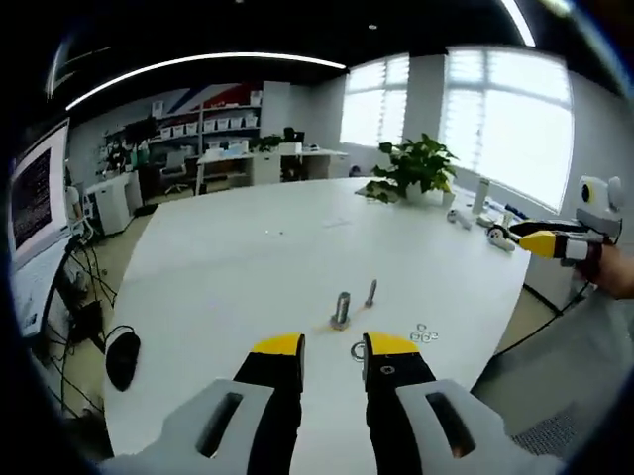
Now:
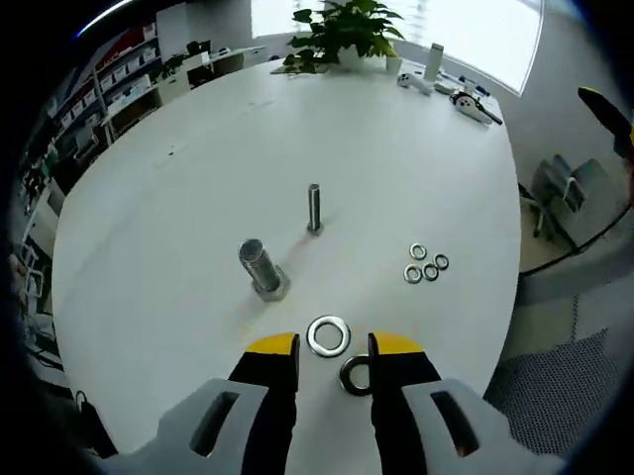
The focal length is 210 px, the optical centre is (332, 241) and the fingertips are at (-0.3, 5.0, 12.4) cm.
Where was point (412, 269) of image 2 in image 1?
[416, 335]
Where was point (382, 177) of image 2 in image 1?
[415, 286]
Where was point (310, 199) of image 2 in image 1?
[371, 287]
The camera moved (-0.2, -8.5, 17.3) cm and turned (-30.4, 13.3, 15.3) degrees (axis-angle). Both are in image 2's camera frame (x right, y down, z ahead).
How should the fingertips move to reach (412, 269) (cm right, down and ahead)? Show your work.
In image 1: (416, 335)
Lens distortion: too large to triangulate
Estimated depth ~ 19.5 cm
Right of the camera ~ 7.9 cm
Down from the camera ~ 2.8 cm
From the fingertips = (right, down, depth) - fingertips = (7.9, 2.8, 19.5) - (-0.3, 5.0, 12.4) = (8.2, -2.2, 7.1) cm
Between the fingers? no
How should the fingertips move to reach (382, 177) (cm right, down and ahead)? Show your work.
In image 1: (415, 286)
Lens distortion: too large to triangulate
Estimated depth ~ 26.3 cm
Right of the camera ~ 6.7 cm
Down from the camera ~ -8.5 cm
From the fingertips = (right, down, depth) - fingertips = (6.7, -8.5, 26.3) - (-0.3, 5.0, 12.4) = (7.0, -13.5, 13.9) cm
Between the fingers? no
